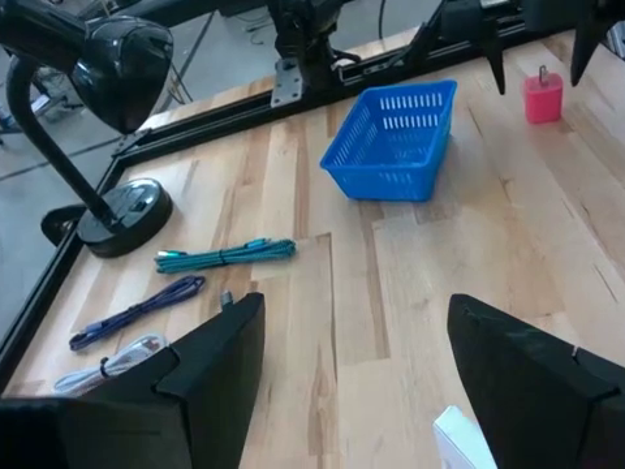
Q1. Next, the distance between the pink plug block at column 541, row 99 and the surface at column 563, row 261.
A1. 19.7 cm.

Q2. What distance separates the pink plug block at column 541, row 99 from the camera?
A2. 43.1 cm.

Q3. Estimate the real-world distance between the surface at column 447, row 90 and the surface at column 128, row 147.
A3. 52.9 cm.

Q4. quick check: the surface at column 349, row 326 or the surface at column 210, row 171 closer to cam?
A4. The surface at column 349, row 326.

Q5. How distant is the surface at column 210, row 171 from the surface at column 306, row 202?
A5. 19.3 cm.

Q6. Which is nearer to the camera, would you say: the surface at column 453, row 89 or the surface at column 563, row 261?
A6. The surface at column 563, row 261.

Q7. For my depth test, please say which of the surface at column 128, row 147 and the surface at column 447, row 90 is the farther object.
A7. The surface at column 128, row 147.

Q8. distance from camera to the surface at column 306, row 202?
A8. 48.2 cm.

